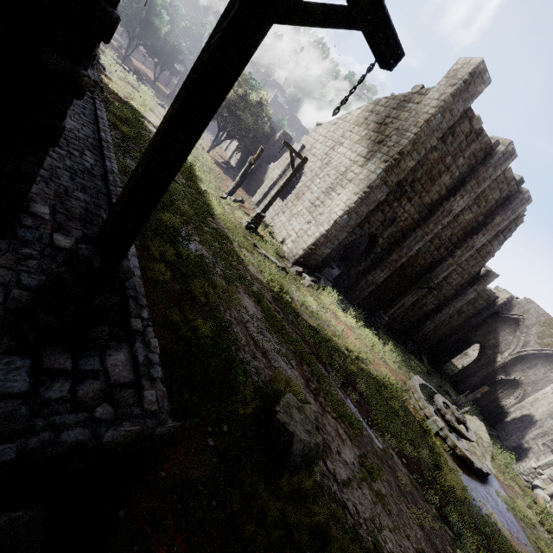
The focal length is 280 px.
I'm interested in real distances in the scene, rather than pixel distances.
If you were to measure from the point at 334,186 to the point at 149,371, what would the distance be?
50.1 feet

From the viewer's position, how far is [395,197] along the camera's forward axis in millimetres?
15180

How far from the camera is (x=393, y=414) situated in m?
9.16

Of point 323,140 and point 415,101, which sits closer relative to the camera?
point 415,101

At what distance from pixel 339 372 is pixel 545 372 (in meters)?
25.8

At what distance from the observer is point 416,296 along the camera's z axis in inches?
804

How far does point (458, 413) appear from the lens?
11.7 meters

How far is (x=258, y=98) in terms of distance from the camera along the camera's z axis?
24.6 metres

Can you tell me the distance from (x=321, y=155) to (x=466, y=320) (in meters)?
19.8

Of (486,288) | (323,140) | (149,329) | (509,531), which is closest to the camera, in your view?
(149,329)

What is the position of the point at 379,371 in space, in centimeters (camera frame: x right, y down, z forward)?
(443, 409, 1185)

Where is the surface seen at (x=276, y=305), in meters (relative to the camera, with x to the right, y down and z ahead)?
(-0.02, 1.03, 9.85)

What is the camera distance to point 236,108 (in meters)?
24.0

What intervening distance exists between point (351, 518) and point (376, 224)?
13943 millimetres

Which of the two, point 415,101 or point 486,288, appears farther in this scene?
point 486,288

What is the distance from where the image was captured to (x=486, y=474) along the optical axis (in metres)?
10.5

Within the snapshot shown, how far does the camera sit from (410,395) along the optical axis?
12016mm

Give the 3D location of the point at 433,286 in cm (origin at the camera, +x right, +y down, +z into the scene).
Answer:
(912, 58, 1608)

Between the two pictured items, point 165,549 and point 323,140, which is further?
point 323,140

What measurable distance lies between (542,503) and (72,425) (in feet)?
61.9

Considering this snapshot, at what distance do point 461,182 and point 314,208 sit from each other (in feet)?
27.3

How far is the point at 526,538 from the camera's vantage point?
30.2ft

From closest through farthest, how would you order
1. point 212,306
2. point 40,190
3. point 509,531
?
point 40,190
point 212,306
point 509,531
